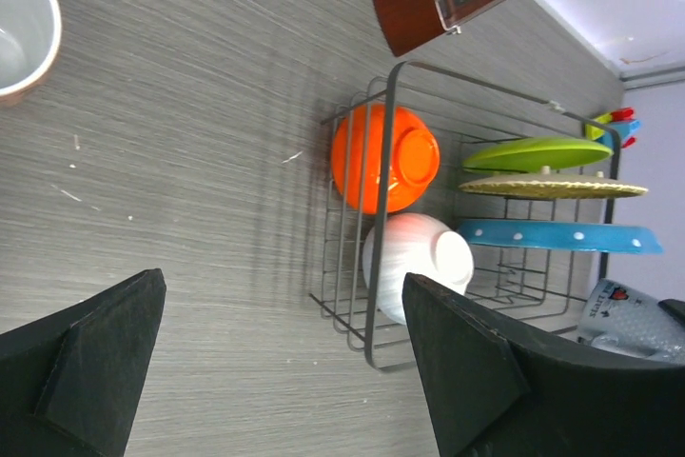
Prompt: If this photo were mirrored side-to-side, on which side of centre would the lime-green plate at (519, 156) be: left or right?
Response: left

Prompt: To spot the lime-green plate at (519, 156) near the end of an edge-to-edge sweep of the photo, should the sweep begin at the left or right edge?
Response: left

